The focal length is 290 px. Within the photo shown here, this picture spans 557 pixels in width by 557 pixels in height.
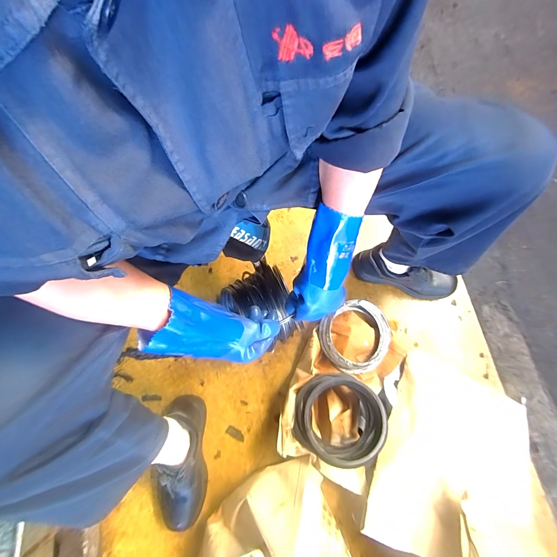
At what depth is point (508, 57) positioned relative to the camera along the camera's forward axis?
3.101ft

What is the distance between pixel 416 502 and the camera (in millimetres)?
615

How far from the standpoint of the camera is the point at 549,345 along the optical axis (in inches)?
29.55

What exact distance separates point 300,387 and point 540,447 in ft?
1.978

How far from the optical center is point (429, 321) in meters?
0.778

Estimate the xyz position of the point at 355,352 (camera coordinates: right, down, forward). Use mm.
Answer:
(197, 188, 738)

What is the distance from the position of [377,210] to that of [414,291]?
1.217ft

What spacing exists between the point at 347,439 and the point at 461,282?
50.5 cm

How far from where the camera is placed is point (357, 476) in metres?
0.640

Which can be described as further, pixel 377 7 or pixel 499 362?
pixel 499 362

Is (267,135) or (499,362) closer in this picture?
(267,135)

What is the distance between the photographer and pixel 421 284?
73.1 centimetres

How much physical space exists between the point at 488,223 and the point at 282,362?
526 mm

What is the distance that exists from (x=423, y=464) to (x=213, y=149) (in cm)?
76.1

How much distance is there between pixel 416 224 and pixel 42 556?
0.855m

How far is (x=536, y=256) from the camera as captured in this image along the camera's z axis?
795 mm

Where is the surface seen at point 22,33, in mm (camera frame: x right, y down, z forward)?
(-93, -89, 105)

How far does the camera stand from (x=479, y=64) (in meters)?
0.952

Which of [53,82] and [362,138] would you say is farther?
[362,138]

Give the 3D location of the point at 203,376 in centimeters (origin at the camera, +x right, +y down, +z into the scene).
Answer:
(-18.7, 24.5, 72.7)

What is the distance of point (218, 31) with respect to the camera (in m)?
0.157

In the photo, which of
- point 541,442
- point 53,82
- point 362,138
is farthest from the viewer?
point 541,442

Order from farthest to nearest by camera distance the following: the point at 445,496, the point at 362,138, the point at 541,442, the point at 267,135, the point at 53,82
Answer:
the point at 541,442
the point at 445,496
the point at 362,138
the point at 267,135
the point at 53,82
